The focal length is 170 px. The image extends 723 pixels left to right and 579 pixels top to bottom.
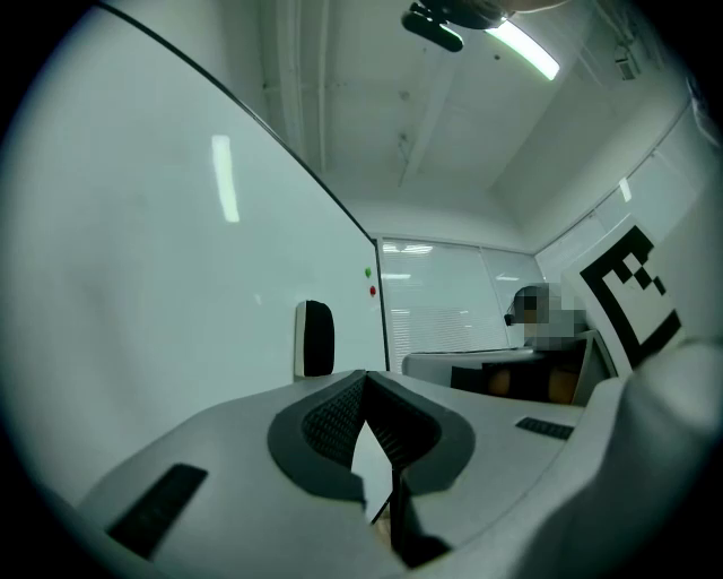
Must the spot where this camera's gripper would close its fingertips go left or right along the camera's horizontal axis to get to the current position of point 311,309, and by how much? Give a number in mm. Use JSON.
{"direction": "left", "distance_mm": 87}

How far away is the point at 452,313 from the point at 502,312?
0.675 metres

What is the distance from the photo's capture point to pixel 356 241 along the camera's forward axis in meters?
0.521

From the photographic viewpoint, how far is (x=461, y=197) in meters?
2.120

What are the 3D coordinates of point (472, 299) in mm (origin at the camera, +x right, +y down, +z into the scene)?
(1105, 116, 1561)

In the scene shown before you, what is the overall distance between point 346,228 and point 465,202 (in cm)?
244.2

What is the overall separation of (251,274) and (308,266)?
0.116m

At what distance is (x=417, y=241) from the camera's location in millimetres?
1730

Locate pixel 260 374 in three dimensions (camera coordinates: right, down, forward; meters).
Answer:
(-0.124, 0.105, 0.174)

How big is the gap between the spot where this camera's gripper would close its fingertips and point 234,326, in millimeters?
162

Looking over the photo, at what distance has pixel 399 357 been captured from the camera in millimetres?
1281

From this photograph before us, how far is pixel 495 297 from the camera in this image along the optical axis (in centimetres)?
160.1

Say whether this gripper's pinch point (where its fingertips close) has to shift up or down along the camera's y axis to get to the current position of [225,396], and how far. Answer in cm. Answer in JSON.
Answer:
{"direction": "down", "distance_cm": 5.9}

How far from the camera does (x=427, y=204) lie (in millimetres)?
1951

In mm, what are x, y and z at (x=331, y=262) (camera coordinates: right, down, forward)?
(-72, -55, 371)

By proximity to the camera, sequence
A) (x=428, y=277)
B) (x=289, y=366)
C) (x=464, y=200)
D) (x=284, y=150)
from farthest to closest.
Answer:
(x=464, y=200)
(x=428, y=277)
(x=284, y=150)
(x=289, y=366)

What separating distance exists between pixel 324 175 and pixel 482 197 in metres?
2.428

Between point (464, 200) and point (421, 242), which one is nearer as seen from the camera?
point (421, 242)

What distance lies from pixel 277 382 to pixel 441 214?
89.62 inches

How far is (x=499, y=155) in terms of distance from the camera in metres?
1.735

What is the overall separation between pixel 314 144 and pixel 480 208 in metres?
2.413

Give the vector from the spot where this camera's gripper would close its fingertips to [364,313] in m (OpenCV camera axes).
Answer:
(-0.007, 0.018, 0.348)

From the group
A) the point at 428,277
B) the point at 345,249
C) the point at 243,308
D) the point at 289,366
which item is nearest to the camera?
the point at 243,308

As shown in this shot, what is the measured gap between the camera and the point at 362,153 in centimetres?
191.4

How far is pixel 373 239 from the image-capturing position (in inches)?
65.16

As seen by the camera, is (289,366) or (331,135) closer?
(289,366)

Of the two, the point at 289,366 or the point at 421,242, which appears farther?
the point at 421,242
